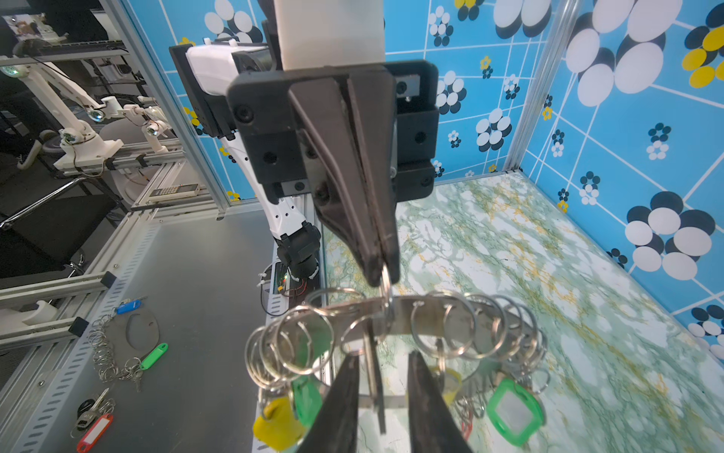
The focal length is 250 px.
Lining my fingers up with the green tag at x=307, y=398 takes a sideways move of 2.2 centimetres to the left.
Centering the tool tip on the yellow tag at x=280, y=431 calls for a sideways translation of 2.3 centimetres to the left.
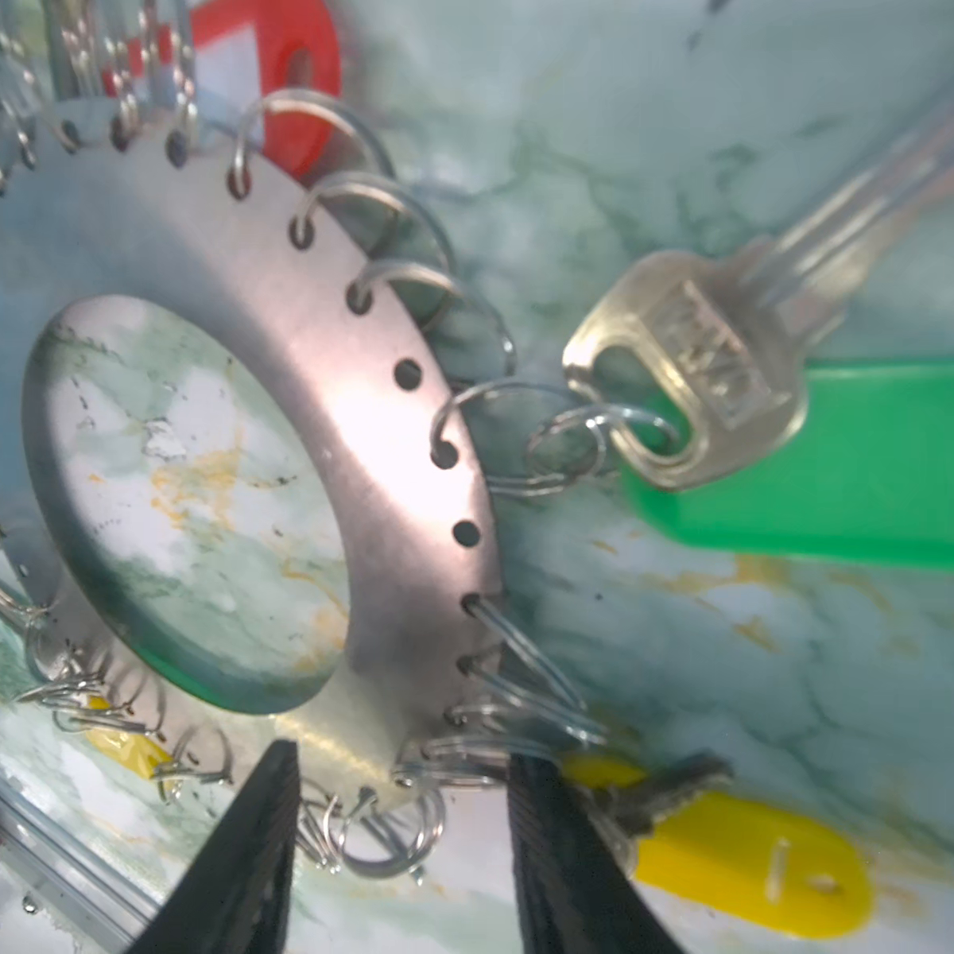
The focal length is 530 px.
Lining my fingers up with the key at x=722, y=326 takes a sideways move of 3.8 centimetres to the right.
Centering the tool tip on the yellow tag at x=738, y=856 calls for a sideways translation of 5.4 centimetres to the right.
